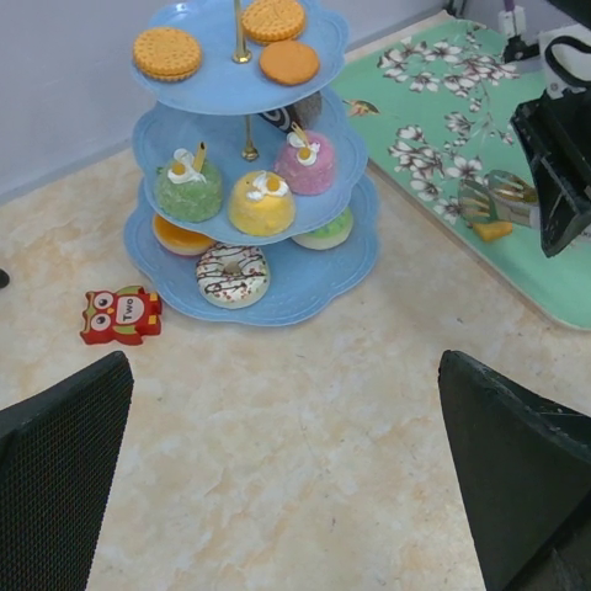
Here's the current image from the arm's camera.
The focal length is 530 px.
> Is the green floral tray at (434,92) closer to the camera or farther from it than the top tier?
farther
> Is the yellow-orange biscuit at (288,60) narrow enough to go between the gripper's fingers at their full opening of 3 cm?
no
> Against the green floral tray at (434,92), is the small red owl toy positioned right or left in this shot?
left
> In screen terms, is the small red owl toy up or down from the top tier?
down
> To bring the yellow-orange biscuit to the green floral tray at (434,92), is the motion to the right or to the left in the image?
right
> Which way along the image's horizontal axis does the small red owl toy need to go to meet the top tier? Reply with left or right.
right
> Vertically in the frame, which direction is the yellow-orange biscuit from the small red owl toy: down or up?
up
